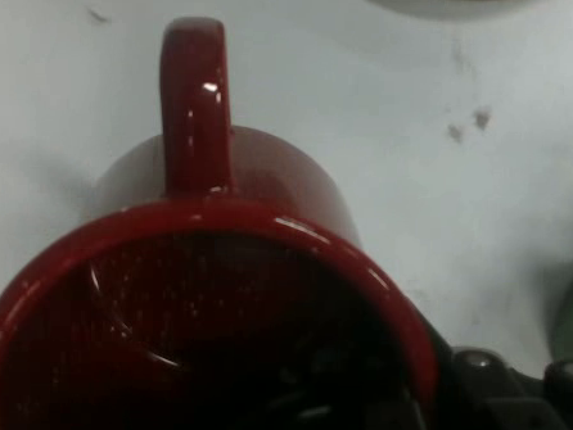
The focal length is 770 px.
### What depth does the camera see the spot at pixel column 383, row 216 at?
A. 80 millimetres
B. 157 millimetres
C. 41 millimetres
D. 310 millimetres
D. 310 millimetres

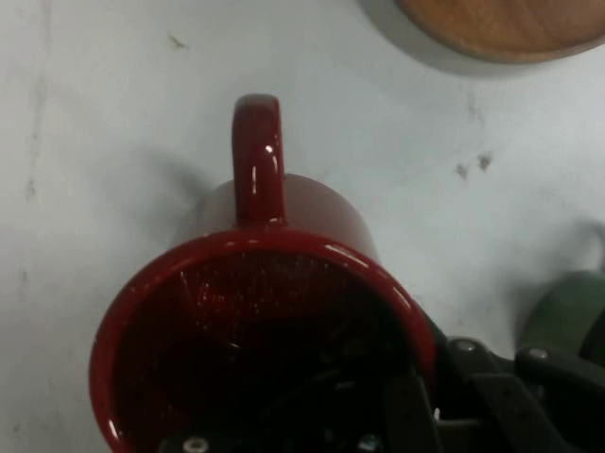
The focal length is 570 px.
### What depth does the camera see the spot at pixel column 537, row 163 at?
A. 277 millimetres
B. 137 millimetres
A. 277 millimetres

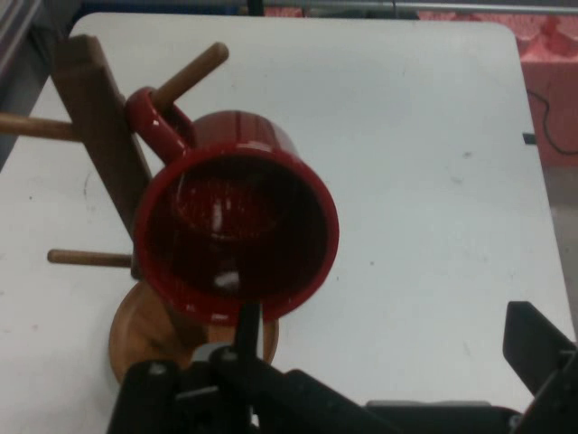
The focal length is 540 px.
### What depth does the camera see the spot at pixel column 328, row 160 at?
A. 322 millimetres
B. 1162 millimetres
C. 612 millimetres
C. 612 millimetres

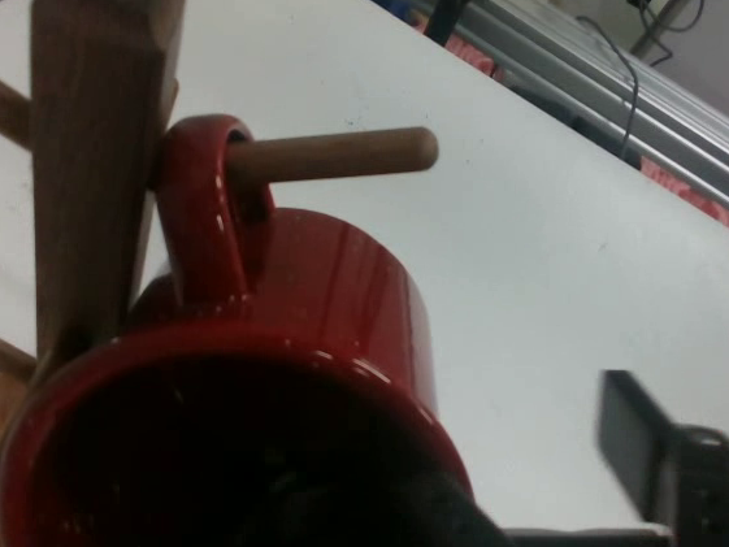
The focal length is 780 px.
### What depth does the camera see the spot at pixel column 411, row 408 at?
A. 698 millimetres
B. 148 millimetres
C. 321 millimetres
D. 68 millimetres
B. 148 millimetres

